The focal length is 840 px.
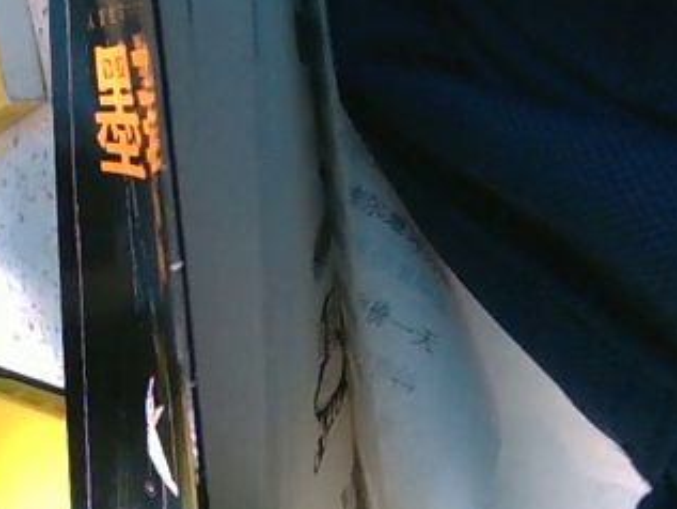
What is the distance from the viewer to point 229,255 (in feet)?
0.26

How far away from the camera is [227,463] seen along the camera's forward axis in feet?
0.25

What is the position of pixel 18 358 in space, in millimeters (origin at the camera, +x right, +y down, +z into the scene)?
(-123, 40, 308)

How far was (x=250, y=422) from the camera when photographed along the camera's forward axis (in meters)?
0.08

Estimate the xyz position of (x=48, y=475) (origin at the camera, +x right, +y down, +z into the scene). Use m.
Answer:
(-0.077, 0.059, 0.212)

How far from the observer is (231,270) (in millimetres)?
80

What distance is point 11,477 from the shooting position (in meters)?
0.21

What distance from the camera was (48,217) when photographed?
0.28 metres

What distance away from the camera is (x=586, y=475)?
0.530 ft

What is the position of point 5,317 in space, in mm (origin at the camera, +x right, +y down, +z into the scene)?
(-129, 24, 309)

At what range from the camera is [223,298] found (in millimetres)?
78

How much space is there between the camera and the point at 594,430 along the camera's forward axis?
159mm
